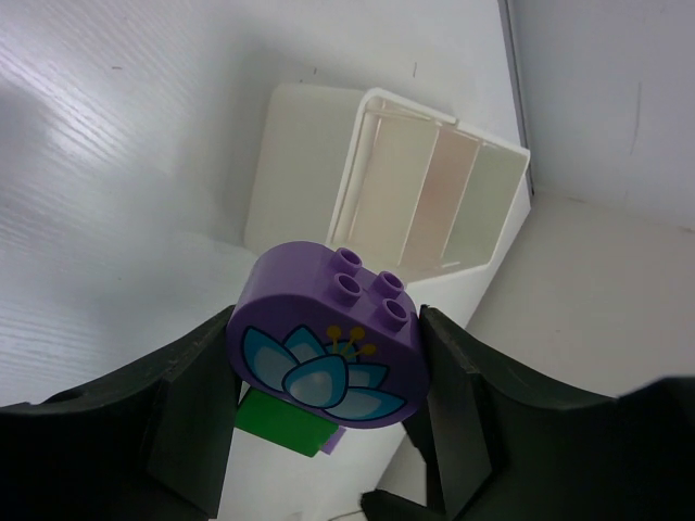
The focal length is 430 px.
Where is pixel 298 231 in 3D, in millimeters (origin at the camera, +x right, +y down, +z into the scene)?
(-35, -19, 278)

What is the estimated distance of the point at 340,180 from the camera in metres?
0.247

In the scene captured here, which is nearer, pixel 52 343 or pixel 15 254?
pixel 15 254

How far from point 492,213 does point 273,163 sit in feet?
1.003

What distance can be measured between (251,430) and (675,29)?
60.8 centimetres

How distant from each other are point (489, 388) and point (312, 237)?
202 mm

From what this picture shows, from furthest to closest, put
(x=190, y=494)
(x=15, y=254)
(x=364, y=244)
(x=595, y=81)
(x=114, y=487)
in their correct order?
(x=595, y=81), (x=364, y=244), (x=15, y=254), (x=190, y=494), (x=114, y=487)

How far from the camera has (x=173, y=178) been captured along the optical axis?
26.3 centimetres

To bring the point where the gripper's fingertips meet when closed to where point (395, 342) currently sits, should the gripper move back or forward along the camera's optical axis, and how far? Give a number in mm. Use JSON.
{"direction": "back", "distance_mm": 33}

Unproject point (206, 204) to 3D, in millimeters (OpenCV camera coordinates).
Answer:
(-98, -38, 289)

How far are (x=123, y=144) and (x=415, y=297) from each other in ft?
1.493

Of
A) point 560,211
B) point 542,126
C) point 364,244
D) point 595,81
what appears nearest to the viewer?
point 364,244

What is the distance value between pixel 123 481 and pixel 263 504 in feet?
1.673

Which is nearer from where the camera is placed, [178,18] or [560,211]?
[178,18]

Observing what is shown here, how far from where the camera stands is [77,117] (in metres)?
0.212

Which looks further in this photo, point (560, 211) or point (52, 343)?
point (560, 211)

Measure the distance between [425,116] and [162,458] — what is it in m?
0.278

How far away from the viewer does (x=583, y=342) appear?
794 mm

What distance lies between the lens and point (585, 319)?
0.806 meters

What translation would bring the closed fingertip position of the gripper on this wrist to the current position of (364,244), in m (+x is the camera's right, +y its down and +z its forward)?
(0.019, -0.034, 0.263)

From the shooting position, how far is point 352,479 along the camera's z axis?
2.299 feet

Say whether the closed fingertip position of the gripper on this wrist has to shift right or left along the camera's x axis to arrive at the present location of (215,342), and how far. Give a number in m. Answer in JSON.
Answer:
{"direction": "left", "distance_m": 0.029}

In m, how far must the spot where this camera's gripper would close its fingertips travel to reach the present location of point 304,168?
0.145

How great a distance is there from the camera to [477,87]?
0.516 meters

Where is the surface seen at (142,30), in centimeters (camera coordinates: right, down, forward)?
(-10.9, -12.0, 21.9)

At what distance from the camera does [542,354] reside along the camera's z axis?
81.8cm

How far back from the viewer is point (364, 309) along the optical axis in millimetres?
119
